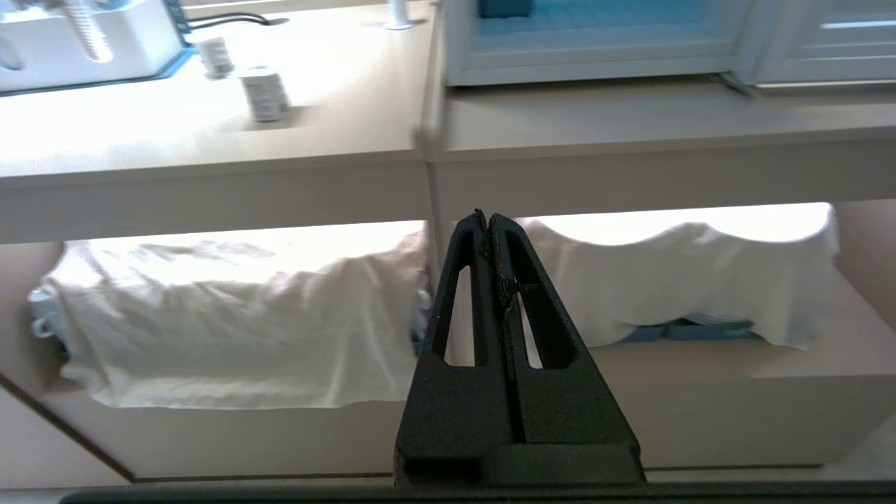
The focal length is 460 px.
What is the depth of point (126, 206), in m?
0.553
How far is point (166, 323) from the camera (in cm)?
86.3
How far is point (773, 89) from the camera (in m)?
0.544
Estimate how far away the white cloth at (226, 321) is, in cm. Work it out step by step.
Real span ≈ 67.2 cm
Edge pixels: (63, 330), (411, 312)
Span in the image = √((411 − 63)² + (330 − 312)²) = 348 px
Distance = focal length × real span ÷ span in the image = 460 × 67.2 ÷ 348 = 88.8 cm
